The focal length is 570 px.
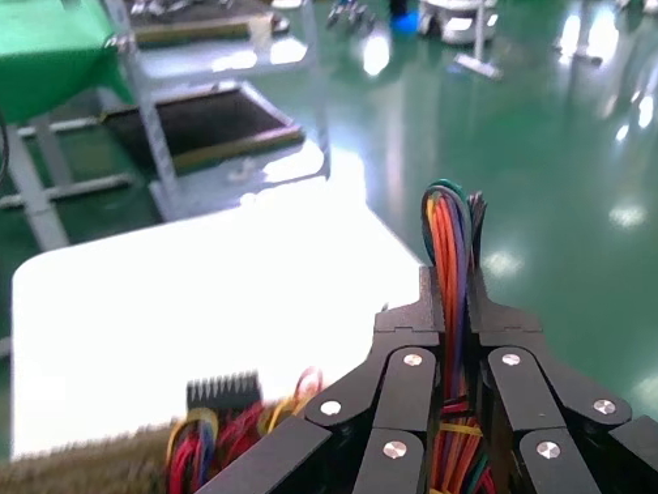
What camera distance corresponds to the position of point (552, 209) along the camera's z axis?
2249 millimetres

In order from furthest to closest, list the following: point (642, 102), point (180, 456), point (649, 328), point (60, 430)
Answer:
point (642, 102) > point (649, 328) > point (60, 430) > point (180, 456)

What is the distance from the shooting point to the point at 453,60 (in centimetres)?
386.9

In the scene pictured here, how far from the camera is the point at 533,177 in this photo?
97.74 inches

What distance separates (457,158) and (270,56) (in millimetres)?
1282

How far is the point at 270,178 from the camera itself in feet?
5.876

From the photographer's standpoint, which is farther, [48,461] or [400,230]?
[400,230]

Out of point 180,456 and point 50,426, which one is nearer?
point 180,456

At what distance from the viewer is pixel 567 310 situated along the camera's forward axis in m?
1.754

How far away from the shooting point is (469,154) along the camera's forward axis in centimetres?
272.8

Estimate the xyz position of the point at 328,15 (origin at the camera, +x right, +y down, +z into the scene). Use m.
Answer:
(0.017, -1.981, 5.032)

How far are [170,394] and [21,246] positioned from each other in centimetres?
179.0

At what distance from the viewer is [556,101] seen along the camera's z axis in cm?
315.0

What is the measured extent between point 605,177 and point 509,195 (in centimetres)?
46.1

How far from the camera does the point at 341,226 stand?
0.994 metres

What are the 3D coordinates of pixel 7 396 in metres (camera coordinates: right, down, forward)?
(-0.845, 0.401, 1.626)

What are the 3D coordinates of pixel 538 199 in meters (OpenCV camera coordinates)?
(0.888, -0.204, 2.326)

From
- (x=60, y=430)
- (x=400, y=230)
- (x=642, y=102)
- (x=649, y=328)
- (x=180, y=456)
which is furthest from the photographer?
(x=642, y=102)

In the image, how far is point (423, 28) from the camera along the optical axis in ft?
14.591

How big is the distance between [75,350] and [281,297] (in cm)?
28.1

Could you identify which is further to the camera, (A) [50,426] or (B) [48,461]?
(A) [50,426]

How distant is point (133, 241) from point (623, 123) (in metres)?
2.672

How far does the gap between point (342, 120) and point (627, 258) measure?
5.891 ft
